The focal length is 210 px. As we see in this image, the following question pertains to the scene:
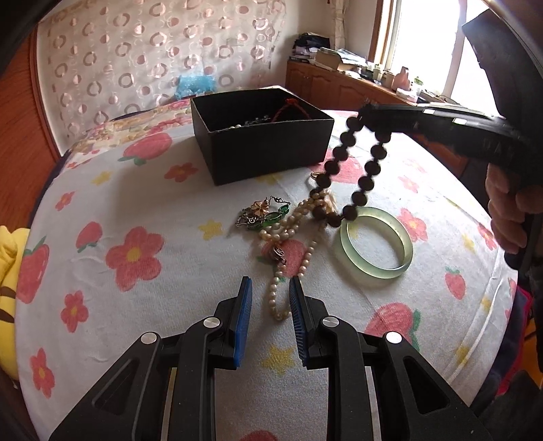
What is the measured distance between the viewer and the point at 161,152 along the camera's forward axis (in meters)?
0.228

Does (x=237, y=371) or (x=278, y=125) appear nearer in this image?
(x=237, y=371)

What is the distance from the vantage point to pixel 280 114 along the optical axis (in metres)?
0.251

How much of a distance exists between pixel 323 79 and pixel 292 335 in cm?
196.9

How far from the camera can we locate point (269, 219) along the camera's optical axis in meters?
0.163

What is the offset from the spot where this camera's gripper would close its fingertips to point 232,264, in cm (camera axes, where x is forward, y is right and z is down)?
(1.2, -2.7, -1.1)

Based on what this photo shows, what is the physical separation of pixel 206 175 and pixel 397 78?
1726mm

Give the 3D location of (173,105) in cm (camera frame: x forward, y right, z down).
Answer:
(102.9, -61.3, -78.5)

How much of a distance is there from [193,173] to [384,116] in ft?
0.596

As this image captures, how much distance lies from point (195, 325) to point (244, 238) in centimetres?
9.1

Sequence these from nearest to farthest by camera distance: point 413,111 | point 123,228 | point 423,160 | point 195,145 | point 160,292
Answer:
1. point 413,111
2. point 160,292
3. point 123,228
4. point 195,145
5. point 423,160

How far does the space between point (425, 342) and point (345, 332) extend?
0.108 m

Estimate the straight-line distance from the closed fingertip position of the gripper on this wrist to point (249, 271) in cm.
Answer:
1.9

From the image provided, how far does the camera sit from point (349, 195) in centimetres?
19.8

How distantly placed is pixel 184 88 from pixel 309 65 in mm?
1174

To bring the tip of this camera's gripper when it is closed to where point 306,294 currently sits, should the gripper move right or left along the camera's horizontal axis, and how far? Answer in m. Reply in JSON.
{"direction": "right", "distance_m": 0.024}

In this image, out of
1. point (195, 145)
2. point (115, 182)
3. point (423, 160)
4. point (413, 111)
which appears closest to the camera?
point (413, 111)

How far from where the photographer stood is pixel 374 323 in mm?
121

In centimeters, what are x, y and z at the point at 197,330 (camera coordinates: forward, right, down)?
(7.0, -2.8, 3.8)

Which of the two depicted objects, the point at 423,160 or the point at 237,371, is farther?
the point at 423,160

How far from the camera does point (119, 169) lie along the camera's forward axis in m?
0.205

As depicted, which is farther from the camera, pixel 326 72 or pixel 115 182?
pixel 326 72

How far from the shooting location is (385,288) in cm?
13.8

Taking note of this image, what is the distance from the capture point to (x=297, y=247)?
6.14 inches

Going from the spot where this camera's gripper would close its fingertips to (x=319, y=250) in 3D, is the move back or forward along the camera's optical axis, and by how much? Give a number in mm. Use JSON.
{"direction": "forward", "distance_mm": 25}

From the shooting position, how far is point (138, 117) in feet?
3.086

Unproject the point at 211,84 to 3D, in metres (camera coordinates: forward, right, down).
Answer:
(1.532, -0.555, -1.350)
